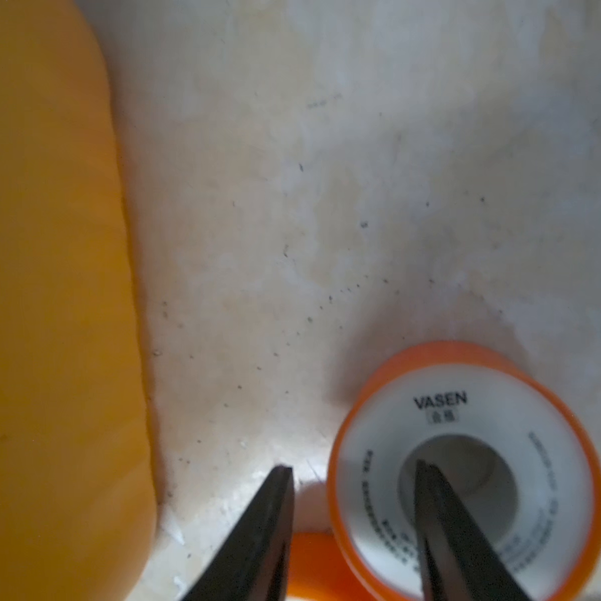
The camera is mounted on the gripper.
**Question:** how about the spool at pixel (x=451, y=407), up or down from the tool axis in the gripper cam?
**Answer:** Up

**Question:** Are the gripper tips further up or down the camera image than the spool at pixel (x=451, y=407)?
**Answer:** Down

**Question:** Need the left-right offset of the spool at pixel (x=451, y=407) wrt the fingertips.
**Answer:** 2.8 cm right

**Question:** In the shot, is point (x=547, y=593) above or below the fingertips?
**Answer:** Below

